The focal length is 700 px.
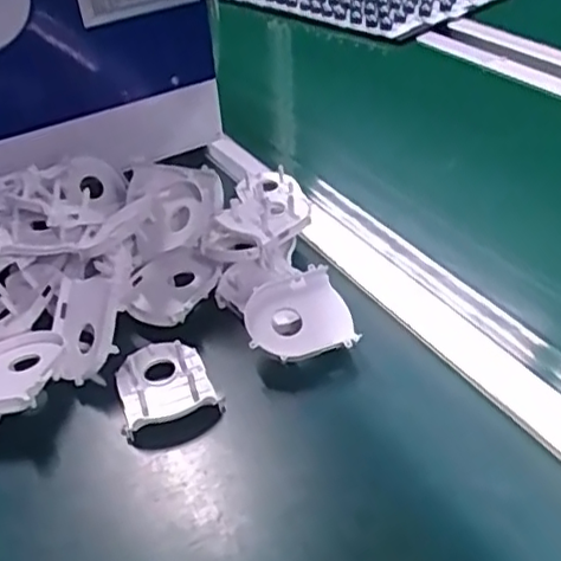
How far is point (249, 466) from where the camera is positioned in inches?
17.98

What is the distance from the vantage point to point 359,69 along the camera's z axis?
1.080 meters

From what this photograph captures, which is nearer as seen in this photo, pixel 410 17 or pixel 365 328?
pixel 365 328

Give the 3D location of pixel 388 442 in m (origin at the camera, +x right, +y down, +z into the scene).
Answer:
(0.071, 0.106, 0.461)

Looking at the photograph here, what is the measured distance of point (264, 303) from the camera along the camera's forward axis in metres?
0.530

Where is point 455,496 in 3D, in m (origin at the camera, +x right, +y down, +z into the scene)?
(0.107, 0.132, 0.433)

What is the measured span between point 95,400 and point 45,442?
4.4 cm

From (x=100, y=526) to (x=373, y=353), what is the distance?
0.220 m

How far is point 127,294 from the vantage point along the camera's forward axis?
54.7cm

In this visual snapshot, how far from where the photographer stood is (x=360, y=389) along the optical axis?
0.492 meters

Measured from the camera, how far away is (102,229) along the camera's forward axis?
582mm

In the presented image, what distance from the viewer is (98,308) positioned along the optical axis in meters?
0.524

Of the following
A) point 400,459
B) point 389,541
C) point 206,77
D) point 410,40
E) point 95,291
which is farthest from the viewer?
point 410,40

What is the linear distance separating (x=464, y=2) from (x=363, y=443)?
32.80 inches

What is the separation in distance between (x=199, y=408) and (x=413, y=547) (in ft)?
0.548

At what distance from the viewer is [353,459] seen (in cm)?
45.1

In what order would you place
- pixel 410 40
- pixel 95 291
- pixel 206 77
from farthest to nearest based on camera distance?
pixel 410 40 → pixel 206 77 → pixel 95 291

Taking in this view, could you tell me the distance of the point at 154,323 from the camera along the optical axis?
548mm

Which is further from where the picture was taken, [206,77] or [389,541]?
[206,77]

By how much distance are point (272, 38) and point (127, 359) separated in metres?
0.886

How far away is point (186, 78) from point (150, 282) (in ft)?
0.713

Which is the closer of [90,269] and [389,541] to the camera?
[389,541]

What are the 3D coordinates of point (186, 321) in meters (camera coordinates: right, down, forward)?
(-0.074, 0.032, 0.549)
